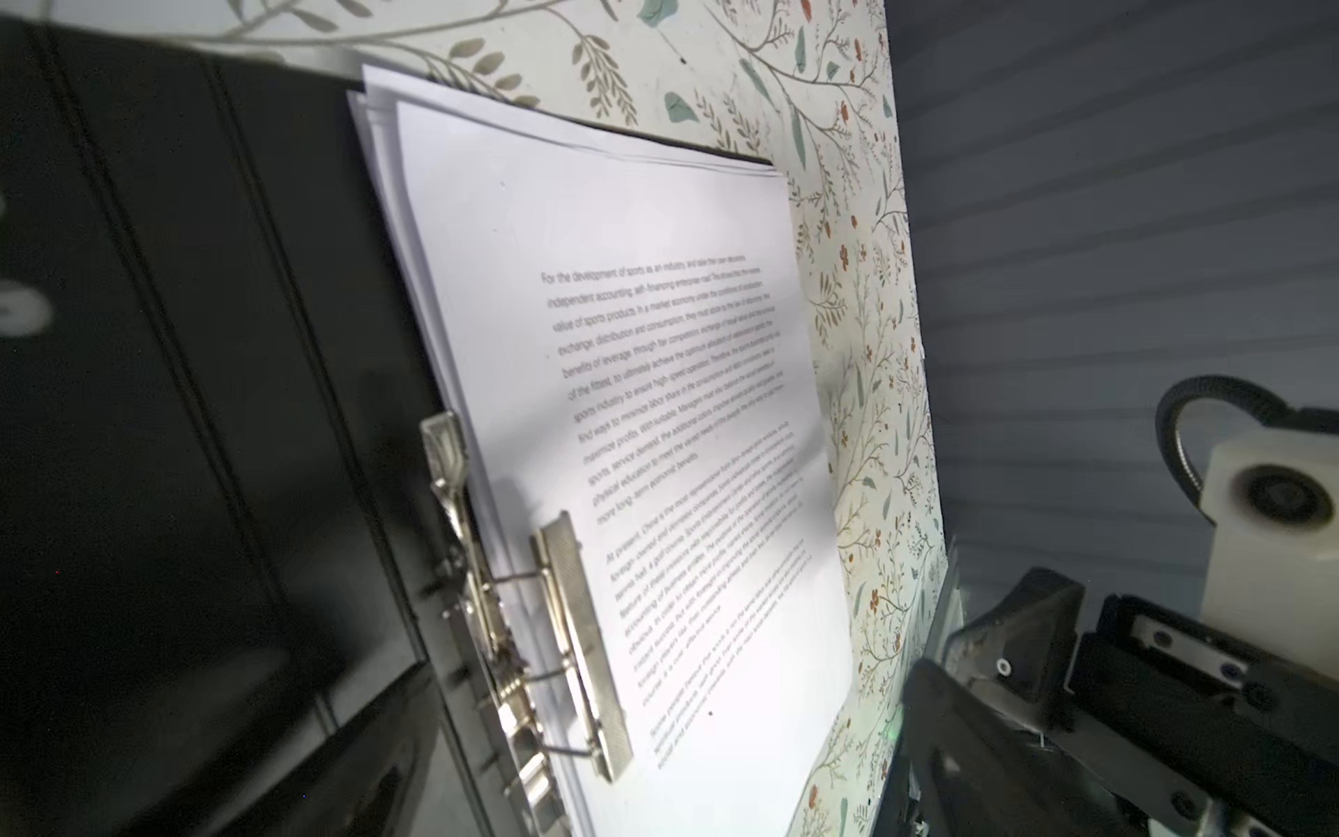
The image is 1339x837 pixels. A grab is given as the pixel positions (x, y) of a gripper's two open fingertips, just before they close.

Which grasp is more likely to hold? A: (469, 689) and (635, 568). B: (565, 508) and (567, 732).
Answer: A

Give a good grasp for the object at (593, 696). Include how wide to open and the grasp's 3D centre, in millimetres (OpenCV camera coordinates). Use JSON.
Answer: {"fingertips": [[527, 702], [616, 619]], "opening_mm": 36, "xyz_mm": [-29, 68, 144]}

